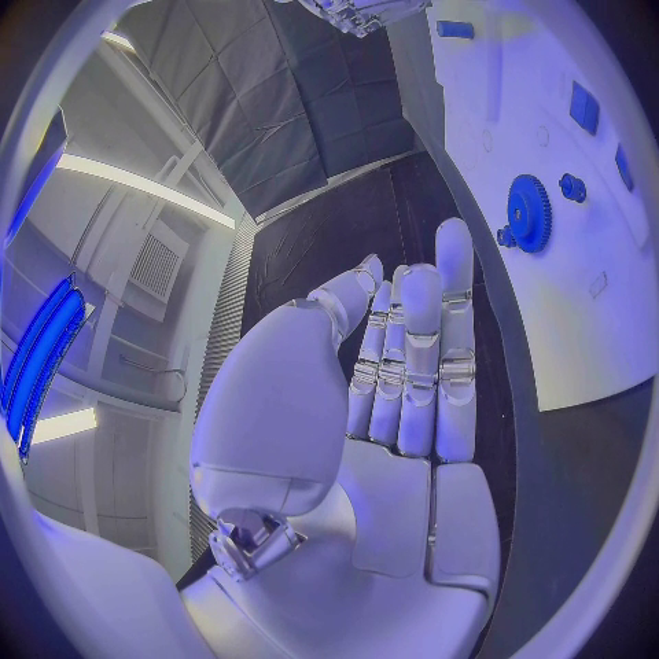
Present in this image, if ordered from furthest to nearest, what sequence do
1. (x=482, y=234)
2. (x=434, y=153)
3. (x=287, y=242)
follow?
1. (x=287, y=242)
2. (x=434, y=153)
3. (x=482, y=234)

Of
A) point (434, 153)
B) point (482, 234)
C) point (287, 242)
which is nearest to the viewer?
point (482, 234)

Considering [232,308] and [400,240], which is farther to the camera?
[232,308]

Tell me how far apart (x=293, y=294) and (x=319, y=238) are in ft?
1.104

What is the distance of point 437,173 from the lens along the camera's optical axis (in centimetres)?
86.9

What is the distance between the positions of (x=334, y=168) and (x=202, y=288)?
164.9cm

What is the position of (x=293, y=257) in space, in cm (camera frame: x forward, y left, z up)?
(119.5, 26.6, 40.1)

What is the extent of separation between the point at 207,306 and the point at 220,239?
704 millimetres

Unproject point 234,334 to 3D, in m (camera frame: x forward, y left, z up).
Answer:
(1.297, 0.748, -0.014)

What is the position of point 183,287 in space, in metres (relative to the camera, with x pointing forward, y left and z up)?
(1.793, 1.797, 0.427)

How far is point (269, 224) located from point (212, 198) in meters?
1.451

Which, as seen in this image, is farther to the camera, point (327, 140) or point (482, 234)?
point (327, 140)

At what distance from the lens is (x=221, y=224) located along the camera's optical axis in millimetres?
1773

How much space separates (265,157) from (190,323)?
1.549 metres

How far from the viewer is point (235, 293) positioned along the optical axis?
1421mm

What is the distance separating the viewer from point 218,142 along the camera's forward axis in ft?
2.688

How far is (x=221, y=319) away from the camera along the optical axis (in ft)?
4.696

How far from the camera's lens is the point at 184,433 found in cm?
138.6

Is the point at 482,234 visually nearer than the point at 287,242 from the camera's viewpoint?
Yes

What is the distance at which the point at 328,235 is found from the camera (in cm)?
109.9

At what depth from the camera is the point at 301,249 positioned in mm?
1179

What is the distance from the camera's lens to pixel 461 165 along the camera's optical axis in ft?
0.743

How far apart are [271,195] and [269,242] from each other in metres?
0.298
